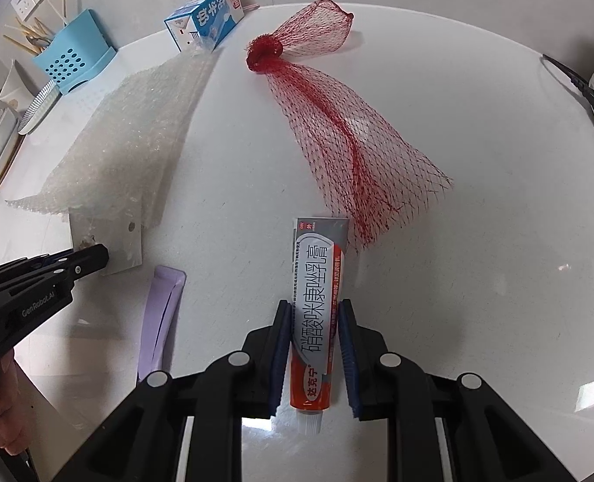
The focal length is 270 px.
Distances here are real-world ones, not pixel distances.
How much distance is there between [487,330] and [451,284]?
39 mm

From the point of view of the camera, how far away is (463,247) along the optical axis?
0.143 meters

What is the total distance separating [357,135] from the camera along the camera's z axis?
6.99 inches

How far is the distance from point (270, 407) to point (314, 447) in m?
0.094

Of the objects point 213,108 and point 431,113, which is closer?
point 431,113

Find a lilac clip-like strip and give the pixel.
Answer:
[160,321]

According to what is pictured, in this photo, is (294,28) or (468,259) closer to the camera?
(468,259)

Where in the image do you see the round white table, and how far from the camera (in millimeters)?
(506, 221), 142 millimeters

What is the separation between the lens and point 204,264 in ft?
0.542

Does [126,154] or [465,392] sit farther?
[126,154]

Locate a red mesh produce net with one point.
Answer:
(341, 134)

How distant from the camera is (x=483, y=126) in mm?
167

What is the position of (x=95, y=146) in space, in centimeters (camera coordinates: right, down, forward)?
(-23.7, -10.9, 23.2)

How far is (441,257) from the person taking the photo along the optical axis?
0.472 feet

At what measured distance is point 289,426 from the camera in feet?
0.419

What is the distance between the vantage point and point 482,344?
0.405 ft

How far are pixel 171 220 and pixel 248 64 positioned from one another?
0.157 m

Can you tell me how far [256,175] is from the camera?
17.9 centimetres

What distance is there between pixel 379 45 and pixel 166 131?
22.5 cm

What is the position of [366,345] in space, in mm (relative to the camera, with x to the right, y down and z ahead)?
(23, 36, 84)
